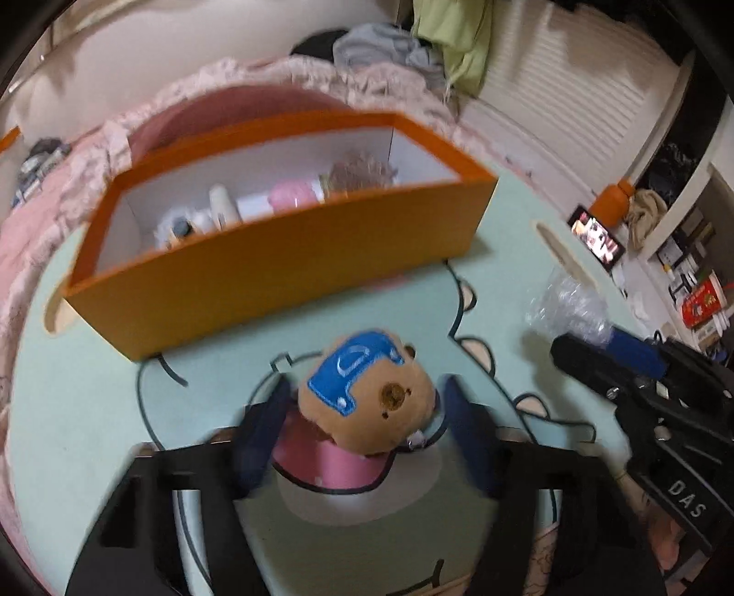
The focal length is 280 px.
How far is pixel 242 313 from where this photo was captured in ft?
0.453

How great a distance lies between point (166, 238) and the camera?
17.7 cm

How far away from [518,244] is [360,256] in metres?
0.155

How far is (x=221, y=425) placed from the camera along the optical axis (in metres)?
0.115

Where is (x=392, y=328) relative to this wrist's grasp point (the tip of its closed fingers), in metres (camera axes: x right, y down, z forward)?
(0.016, -0.023, 0.025)

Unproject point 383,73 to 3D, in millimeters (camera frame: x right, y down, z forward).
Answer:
(63, -790, 707)

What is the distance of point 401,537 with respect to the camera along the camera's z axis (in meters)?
0.093

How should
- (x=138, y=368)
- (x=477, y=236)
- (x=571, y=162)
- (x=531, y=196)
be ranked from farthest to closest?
(x=571, y=162) > (x=531, y=196) > (x=477, y=236) > (x=138, y=368)

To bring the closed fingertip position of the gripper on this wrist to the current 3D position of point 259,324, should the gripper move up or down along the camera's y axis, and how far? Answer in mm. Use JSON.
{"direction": "up", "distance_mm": 25}

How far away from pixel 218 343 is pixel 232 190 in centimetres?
13.0

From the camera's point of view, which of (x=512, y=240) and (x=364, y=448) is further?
(x=512, y=240)

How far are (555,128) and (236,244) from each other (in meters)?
0.801

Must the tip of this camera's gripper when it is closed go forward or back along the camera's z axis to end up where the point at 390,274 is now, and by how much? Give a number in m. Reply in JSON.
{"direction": "forward", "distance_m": 0.040}

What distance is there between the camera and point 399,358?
0.114 metres

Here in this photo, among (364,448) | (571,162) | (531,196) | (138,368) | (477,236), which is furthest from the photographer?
(571,162)

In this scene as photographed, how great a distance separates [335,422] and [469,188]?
131mm

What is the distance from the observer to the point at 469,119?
2.428 feet

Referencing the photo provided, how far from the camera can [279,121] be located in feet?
0.559

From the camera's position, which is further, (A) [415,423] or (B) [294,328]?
(B) [294,328]

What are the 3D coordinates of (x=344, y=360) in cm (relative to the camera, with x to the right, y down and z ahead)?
(-0.8, 2.1, 10.9)

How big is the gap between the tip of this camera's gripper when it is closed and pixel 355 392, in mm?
30

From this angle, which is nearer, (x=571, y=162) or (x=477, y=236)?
(x=477, y=236)

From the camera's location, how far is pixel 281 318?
15.2 centimetres

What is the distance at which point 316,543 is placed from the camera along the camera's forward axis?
0.089m

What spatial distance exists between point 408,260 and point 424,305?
0.094ft

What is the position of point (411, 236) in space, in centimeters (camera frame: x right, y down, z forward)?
(2.5, -3.8, 14.7)

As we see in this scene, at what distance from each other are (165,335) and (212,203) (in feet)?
0.368
